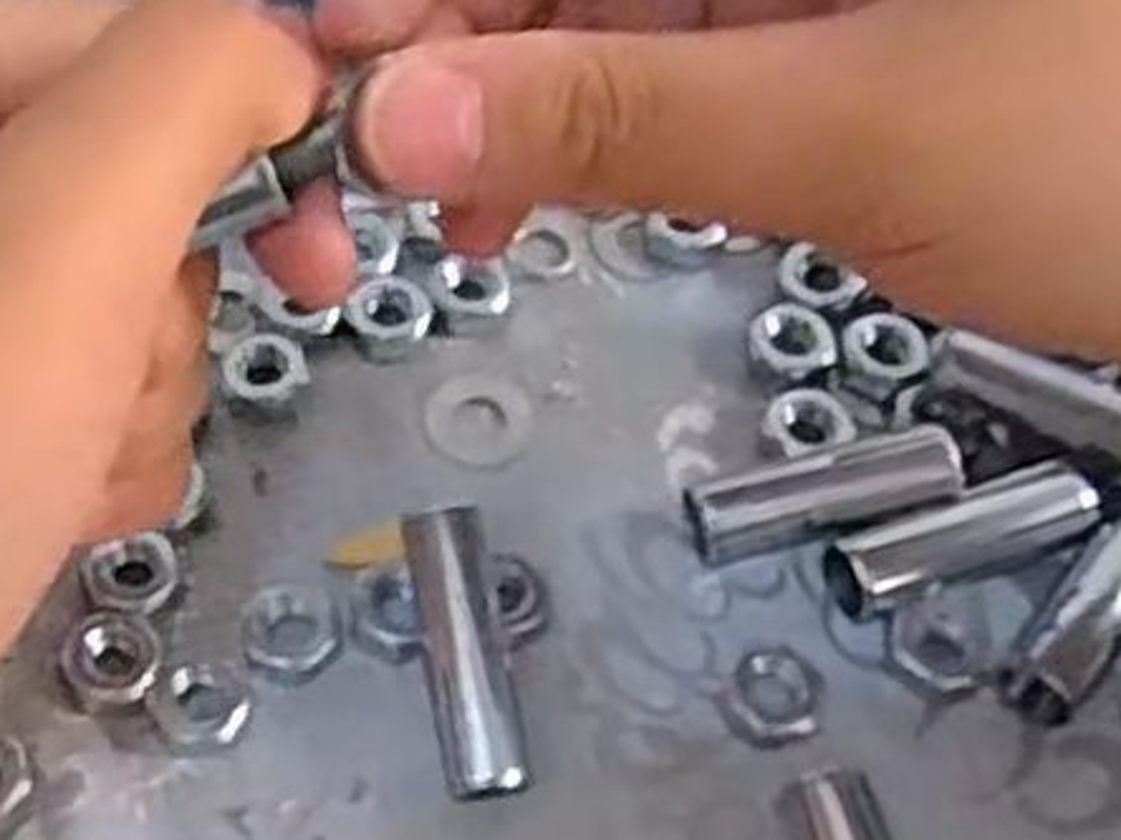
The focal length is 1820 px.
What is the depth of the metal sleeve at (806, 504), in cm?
26.5
